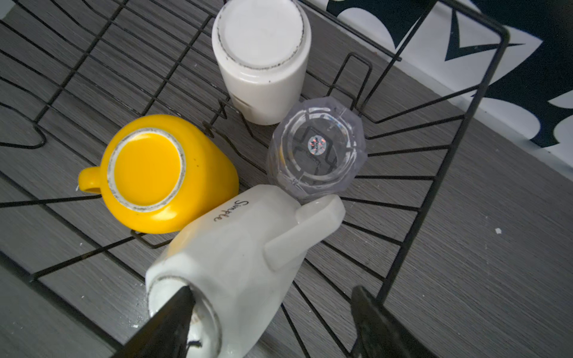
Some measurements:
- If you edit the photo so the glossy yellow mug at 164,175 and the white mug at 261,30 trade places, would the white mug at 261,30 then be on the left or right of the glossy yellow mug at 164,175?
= left
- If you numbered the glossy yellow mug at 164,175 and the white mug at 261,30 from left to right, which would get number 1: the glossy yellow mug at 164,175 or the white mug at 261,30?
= the glossy yellow mug
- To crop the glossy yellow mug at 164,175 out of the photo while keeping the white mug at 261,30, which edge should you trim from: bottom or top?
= bottom
